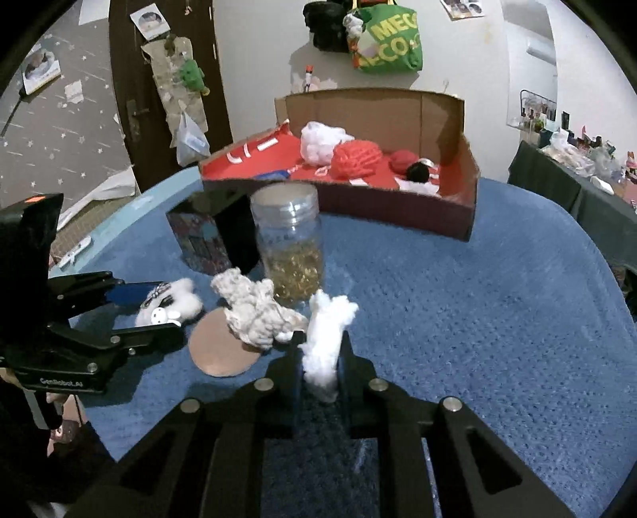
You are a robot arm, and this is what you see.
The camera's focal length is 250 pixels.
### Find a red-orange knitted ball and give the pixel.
column 356, row 159

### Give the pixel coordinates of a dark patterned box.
column 207, row 235

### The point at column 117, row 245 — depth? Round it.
~11 in.

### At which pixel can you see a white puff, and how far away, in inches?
column 321, row 142, 14 in

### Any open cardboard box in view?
Yes.

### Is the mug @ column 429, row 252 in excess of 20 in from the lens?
No mug visible.

